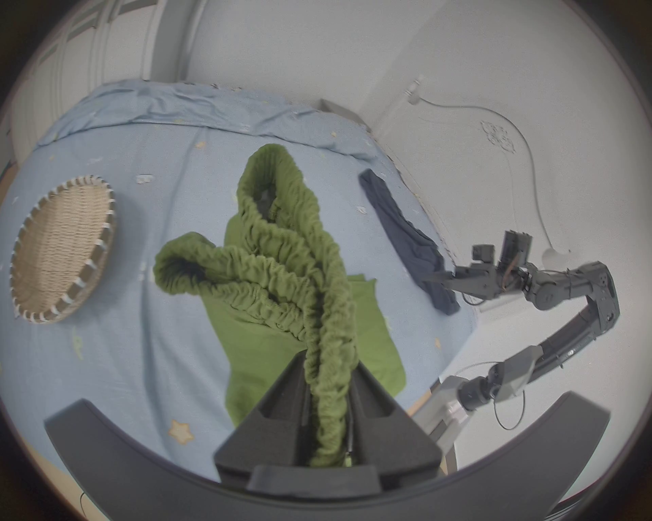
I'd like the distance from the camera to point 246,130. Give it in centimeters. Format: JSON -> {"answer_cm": 47.7}
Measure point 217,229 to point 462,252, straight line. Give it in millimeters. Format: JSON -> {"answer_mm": 984}
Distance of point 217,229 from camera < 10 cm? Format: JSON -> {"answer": false}
